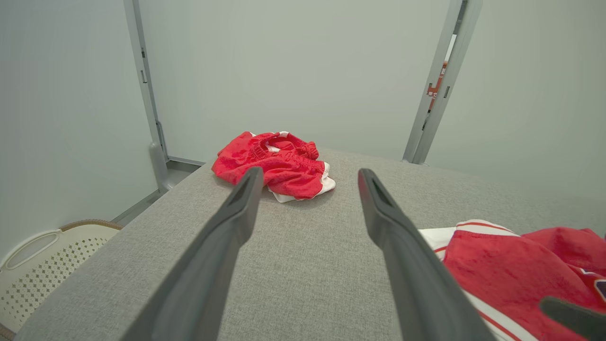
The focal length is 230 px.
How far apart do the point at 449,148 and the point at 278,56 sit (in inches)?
24.91

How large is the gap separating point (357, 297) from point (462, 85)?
2.328 ft

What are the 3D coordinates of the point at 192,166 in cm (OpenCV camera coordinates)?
(-47.8, 1.1, 100.0)

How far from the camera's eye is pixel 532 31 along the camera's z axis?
0.571 m

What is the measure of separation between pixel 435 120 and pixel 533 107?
26.6 centimetres

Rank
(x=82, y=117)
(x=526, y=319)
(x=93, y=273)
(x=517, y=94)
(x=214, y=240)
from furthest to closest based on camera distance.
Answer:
1. (x=517, y=94)
2. (x=82, y=117)
3. (x=93, y=273)
4. (x=526, y=319)
5. (x=214, y=240)

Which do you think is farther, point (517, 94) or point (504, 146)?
point (504, 146)

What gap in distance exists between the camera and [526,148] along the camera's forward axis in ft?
2.284

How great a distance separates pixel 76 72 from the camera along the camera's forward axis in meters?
0.482

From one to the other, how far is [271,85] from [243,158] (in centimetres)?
47.8

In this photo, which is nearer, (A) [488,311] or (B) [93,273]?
(A) [488,311]

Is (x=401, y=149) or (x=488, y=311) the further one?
(x=401, y=149)

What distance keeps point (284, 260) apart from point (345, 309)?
76 mm

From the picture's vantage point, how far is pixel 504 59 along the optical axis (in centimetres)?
61.4

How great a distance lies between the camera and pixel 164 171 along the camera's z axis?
0.775 meters

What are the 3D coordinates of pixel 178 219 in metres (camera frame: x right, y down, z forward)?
(-0.163, 0.072, 0.300)

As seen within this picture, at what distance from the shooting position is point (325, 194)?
0.349 m

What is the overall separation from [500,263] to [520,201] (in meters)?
0.264

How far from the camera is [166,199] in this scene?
345 millimetres

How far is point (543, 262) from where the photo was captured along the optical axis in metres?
0.196

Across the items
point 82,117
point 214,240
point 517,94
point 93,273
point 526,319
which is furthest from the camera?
point 517,94

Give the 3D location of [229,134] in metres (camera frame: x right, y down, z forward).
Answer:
(-0.282, -0.113, 0.893)

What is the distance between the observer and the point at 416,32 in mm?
634
